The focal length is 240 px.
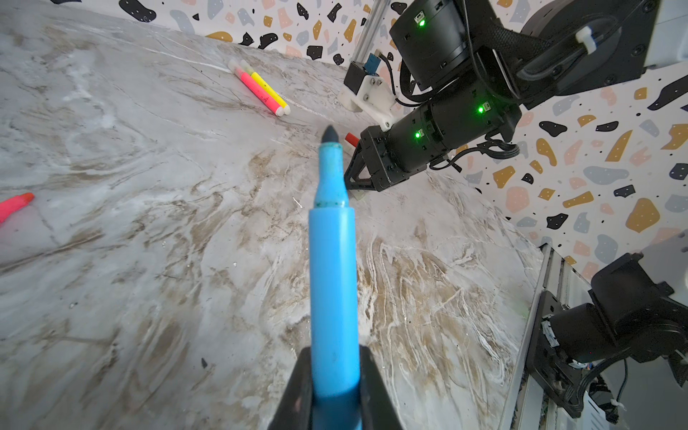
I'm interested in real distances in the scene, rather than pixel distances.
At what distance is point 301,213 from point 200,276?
5.07 inches

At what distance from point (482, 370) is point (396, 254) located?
0.508 feet

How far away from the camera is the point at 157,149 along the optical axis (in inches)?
10.22

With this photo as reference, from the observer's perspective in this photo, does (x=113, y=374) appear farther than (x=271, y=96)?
No

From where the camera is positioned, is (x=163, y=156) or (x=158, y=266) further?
(x=163, y=156)

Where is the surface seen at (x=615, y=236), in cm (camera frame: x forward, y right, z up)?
(51.8, 59.0, -2.1)

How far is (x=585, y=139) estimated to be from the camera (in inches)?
20.14

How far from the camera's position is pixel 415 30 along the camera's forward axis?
0.645 feet

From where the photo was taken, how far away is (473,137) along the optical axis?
0.230m

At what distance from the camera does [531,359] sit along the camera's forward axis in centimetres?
31.4

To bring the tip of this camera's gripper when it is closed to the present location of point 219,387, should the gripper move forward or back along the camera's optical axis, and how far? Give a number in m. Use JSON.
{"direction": "forward", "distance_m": 0.073}

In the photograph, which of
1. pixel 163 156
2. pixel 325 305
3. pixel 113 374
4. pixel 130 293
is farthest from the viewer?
pixel 163 156

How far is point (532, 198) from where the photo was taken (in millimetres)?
593

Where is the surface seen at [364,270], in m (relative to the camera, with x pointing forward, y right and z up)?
(0.288, 0.029, -0.050)

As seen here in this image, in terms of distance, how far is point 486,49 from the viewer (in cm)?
20.0

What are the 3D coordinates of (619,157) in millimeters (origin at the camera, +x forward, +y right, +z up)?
(487, 561, 129)

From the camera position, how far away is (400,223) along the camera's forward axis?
1.231 ft

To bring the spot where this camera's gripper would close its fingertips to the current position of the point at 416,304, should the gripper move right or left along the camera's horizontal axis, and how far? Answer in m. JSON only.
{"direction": "right", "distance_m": 0.092}

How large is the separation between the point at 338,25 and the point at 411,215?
1.911ft

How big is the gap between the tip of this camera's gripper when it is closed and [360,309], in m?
0.164

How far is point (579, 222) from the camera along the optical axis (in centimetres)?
55.0

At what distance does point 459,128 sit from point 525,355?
0.978 feet

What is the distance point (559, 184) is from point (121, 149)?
0.785 meters

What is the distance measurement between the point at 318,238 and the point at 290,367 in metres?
0.166

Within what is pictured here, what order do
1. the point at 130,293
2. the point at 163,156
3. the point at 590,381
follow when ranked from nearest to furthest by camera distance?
the point at 130,293 < the point at 163,156 < the point at 590,381

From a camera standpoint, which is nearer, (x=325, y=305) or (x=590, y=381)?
(x=325, y=305)

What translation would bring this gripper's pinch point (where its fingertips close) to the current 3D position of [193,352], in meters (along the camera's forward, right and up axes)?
(0.078, -0.104, -0.033)
